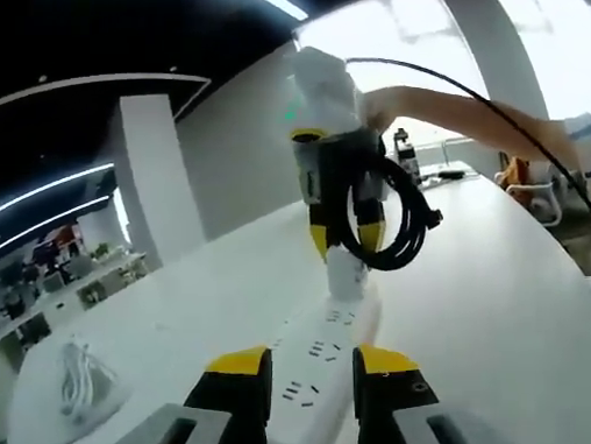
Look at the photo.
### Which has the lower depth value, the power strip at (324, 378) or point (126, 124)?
The closer one is the power strip at (324, 378).

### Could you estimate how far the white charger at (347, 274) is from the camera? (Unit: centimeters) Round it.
About 24 cm from the camera.

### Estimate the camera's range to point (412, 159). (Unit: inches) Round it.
Somewhere near 34 in.

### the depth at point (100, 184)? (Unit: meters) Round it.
The depth is 3.62 m.

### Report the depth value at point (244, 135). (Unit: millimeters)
Point (244, 135) sits about 2824 mm away.

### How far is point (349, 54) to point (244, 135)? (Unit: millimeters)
Straight line: 1538 mm.

